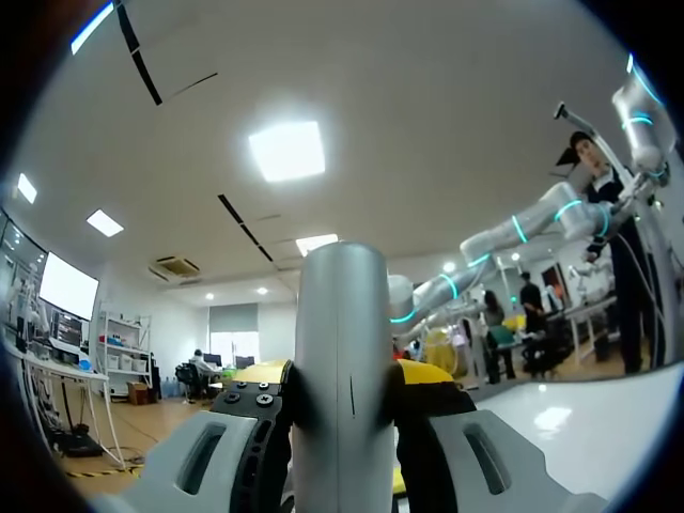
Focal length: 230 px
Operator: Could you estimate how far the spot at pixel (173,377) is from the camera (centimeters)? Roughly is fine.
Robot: 338 cm, roughly.
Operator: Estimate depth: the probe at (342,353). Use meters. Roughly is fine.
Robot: It's 0.09 m away.
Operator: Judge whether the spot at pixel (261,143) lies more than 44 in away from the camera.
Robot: Yes
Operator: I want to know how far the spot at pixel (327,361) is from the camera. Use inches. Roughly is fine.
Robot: Roughly 3 in.
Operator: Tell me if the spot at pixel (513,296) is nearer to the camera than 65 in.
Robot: No
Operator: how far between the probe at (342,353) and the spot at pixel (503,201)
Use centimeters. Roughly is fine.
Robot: roughly 381 cm
